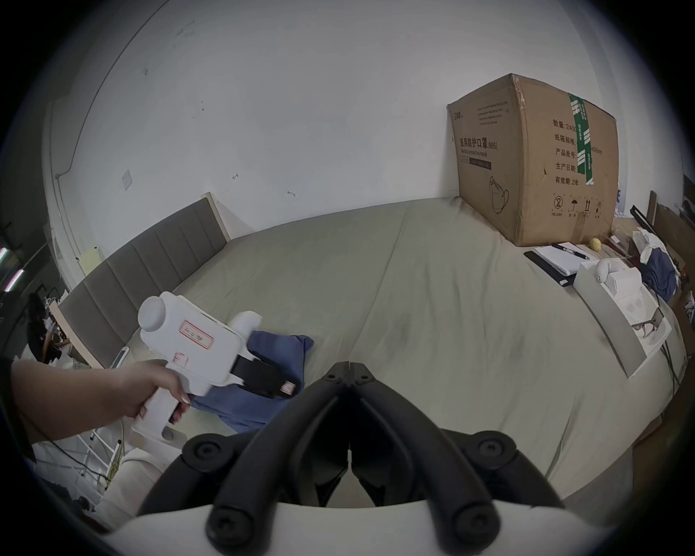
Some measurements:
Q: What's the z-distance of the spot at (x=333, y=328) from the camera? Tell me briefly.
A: About 39.1 cm.
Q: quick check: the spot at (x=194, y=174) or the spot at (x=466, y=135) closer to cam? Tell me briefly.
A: That would be the spot at (x=466, y=135).
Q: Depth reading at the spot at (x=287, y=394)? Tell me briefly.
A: Roughly 22.3 cm.
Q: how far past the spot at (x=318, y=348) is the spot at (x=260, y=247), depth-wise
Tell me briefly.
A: About 56.8 cm.
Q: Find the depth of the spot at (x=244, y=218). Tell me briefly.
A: 121.6 cm.
